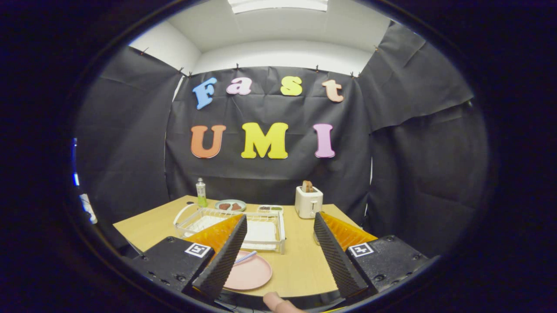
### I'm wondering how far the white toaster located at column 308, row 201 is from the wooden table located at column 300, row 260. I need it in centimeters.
Straight line: 38.6cm.

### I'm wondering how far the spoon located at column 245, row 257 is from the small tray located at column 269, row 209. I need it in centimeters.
Straight line: 50.9cm.

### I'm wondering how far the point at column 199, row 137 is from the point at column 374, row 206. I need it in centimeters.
Straight line: 156.5cm.

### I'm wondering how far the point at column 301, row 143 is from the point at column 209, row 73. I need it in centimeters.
Straight line: 124.0cm.

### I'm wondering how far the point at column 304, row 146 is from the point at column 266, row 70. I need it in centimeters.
Straight line: 90.5cm.

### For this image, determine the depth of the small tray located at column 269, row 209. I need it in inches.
It's about 31.6in away.

